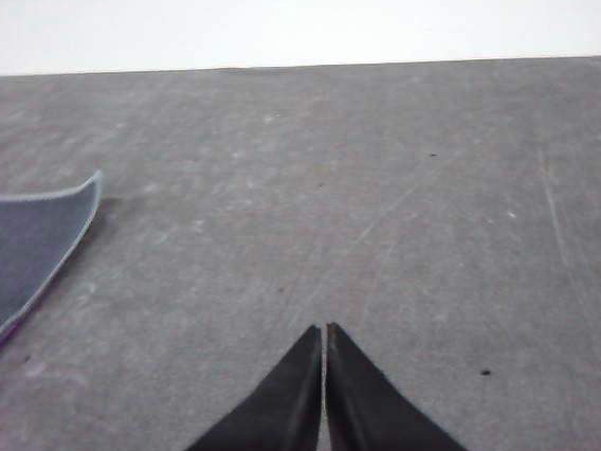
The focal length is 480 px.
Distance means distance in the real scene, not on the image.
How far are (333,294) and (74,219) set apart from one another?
225mm

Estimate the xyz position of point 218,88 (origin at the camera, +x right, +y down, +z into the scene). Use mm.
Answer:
(-107, -180, 637)

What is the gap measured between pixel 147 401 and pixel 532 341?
20.3 centimetres

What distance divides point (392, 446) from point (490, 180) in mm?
359

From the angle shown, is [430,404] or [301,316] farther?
[301,316]

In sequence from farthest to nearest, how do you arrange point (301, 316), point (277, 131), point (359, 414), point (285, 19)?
point (285, 19) → point (277, 131) → point (301, 316) → point (359, 414)

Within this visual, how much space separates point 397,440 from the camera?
0.07 metres

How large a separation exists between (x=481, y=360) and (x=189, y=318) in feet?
0.55

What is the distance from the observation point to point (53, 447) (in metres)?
0.23

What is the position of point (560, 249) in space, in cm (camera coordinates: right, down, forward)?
(17.3, 1.6, 31.4)

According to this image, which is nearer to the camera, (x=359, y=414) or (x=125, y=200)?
(x=359, y=414)

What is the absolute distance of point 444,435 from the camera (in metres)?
0.07

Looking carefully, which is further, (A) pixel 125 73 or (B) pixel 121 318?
(A) pixel 125 73

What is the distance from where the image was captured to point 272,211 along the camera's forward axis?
38.1 cm

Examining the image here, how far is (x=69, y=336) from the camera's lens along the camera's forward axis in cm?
28.6

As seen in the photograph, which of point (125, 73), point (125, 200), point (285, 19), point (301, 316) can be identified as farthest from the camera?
point (125, 73)

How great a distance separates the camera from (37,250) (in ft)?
1.18

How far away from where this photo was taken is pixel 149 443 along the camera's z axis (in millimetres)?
225

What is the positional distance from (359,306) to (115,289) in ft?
0.52

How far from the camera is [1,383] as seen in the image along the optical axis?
0.856 ft

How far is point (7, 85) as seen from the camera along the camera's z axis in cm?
70.6

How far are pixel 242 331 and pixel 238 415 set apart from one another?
20.0 cm

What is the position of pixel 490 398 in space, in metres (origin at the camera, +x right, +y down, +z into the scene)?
(0.091, 0.083, 0.228)
